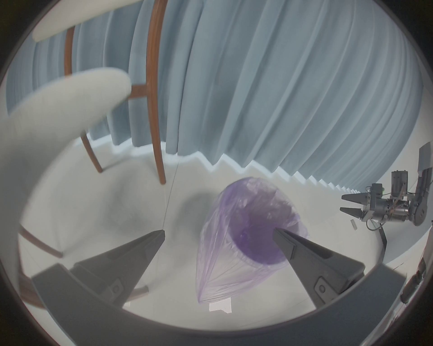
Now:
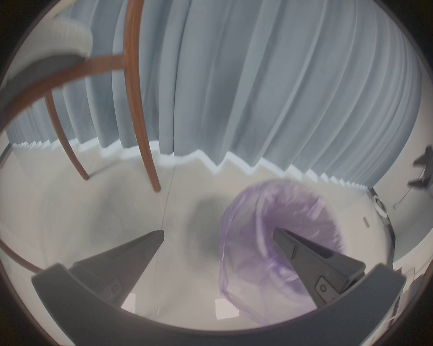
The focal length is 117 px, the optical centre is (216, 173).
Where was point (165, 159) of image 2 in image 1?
[169, 158]
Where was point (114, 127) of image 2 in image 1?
[127, 127]
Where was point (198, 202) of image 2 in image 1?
[195, 194]
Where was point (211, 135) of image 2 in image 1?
[209, 139]
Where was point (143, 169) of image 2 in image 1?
[151, 165]
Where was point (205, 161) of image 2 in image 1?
[203, 161]
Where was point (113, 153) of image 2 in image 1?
[123, 150]
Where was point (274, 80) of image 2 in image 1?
[263, 95]
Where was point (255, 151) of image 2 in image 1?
[245, 154]
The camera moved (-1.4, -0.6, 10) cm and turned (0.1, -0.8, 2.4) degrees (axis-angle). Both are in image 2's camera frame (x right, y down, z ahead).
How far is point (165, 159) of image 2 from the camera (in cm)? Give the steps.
Same point in image 1: (169, 158)
Lens distortion: small
Corrected for the turn = (169, 158) rotated by (-0.1, 0.8, -2.4) degrees = (170, 160)
Shift in x = 170 - 165 = 5 px, too small to triangulate
Depth ≈ 51.4 cm
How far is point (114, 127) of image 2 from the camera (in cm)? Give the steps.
Same point in image 1: (127, 127)
Lens distortion: too large to triangulate
Depth ≈ 42.6 cm
